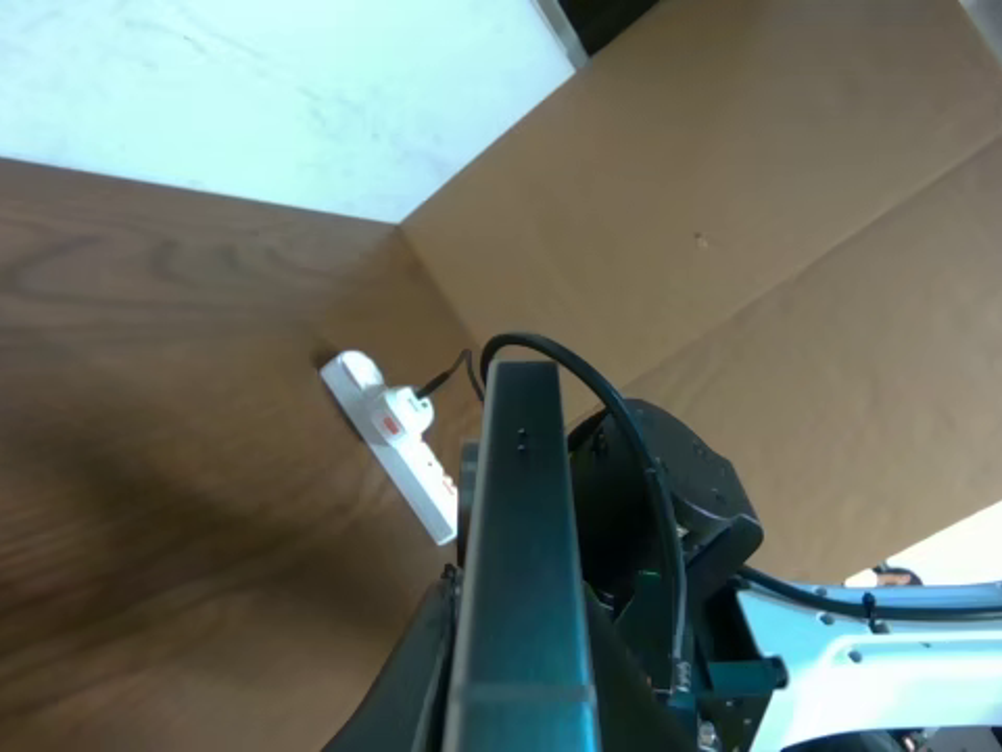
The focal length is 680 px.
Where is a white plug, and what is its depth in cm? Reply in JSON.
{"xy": [389, 414], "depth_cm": 63.2}
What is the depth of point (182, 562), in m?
0.408
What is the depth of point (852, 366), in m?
0.898
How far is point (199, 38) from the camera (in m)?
0.494
